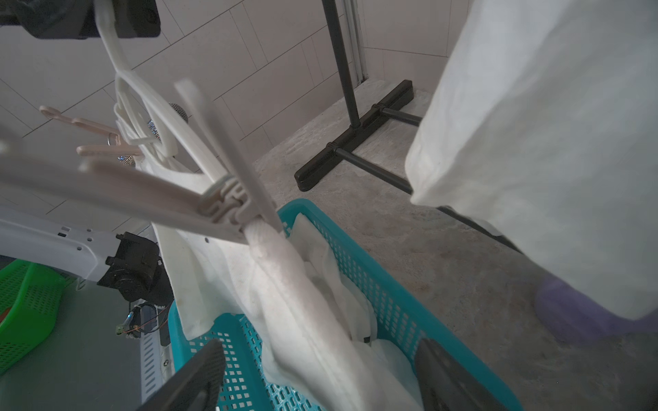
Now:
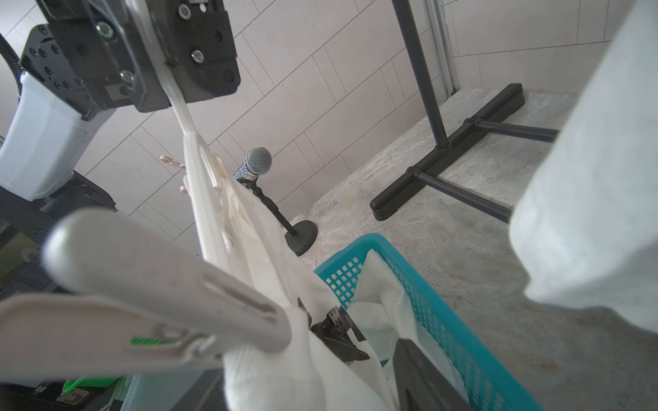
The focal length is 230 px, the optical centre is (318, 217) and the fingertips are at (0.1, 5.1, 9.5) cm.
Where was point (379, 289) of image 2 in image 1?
[306, 249]
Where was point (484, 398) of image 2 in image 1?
[393, 321]
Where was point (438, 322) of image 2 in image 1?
[356, 265]
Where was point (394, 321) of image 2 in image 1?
[322, 273]
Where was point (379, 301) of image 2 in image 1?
[307, 260]
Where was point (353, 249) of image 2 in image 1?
[283, 213]
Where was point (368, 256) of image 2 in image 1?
[296, 219]
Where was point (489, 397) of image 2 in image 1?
[397, 319]
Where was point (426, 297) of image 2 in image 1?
[347, 247]
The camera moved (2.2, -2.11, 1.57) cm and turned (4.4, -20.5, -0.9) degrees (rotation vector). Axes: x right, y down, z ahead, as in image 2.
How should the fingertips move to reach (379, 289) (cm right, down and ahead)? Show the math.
Match in image 1: (306, 249)
Lens distortion: small, but non-square pixels can throw off triangulation
Depth by eye: about 32.6 cm
Right of the camera: about 8.5 cm
Down from the camera: about 9.6 cm
From the fingertips = (right, down, depth) - fingertips = (8.5, 9.6, 32.6) - (0.1, 5.1, 9.5) = (8.4, 4.5, 23.1) cm
Between the fingers? no
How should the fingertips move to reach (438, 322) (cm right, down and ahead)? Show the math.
Match in image 1: (356, 265)
Lens distortion: small, but non-square pixels can throw off triangulation
Depth by eye: about 23.7 cm
Right of the camera: about 12.3 cm
Down from the camera: about 10.1 cm
From the fingertips = (right, down, depth) - fingertips = (12.3, 10.1, 23.7) - (0.1, 5.1, 9.5) = (12.2, 5.0, 14.2) cm
Between the fingers? no
